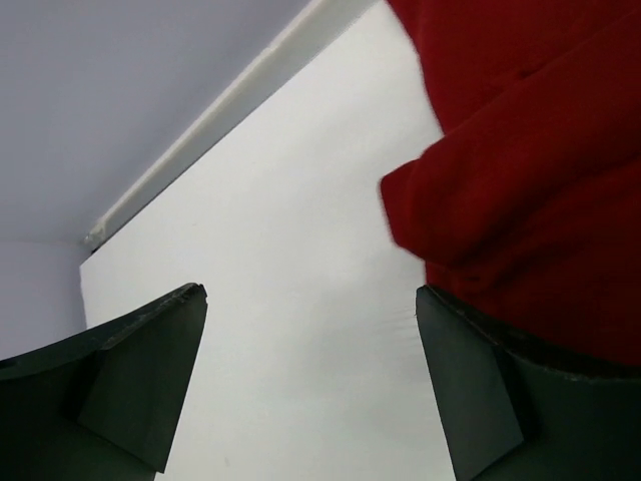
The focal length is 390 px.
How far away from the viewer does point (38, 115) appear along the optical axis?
0.289 meters

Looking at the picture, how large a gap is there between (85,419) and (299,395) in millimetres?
189

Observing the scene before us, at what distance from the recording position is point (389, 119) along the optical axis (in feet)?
0.692

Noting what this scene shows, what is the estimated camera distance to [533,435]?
67mm

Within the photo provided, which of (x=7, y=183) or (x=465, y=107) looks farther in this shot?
(x=7, y=183)

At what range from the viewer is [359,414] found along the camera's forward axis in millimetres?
222

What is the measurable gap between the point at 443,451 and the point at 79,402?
6.65 inches

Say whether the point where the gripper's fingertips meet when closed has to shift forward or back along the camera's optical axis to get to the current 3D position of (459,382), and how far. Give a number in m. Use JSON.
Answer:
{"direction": "back", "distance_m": 0.046}

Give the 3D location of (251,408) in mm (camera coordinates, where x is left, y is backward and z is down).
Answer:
(53, -287, 119)

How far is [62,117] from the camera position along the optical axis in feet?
0.978

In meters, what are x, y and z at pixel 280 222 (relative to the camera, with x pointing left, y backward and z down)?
(0.029, -0.268, -0.016)

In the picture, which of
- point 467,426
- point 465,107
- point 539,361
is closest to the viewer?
point 539,361

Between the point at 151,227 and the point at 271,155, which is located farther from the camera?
the point at 151,227

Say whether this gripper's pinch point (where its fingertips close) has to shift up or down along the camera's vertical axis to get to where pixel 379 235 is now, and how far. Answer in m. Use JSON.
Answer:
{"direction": "up", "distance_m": 0.022}

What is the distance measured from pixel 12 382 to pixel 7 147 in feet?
1.144

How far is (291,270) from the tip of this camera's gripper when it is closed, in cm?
11.1

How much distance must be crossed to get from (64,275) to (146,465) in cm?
54.0

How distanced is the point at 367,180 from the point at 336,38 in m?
0.093

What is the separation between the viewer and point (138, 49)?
25.3cm

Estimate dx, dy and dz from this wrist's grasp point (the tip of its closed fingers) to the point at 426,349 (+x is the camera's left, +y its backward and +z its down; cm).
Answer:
(-4.2, 1.2, 2.0)

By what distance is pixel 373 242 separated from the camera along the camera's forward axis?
0.713 feet

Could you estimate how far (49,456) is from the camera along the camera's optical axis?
0.070 m

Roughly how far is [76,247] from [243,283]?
40.4 centimetres

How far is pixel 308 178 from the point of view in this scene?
0.823ft

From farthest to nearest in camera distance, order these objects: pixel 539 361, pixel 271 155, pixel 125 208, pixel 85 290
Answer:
pixel 85 290 → pixel 125 208 → pixel 271 155 → pixel 539 361

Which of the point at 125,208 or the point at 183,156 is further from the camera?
the point at 125,208

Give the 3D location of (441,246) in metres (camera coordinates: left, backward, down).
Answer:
(-0.047, -0.155, 0.000)
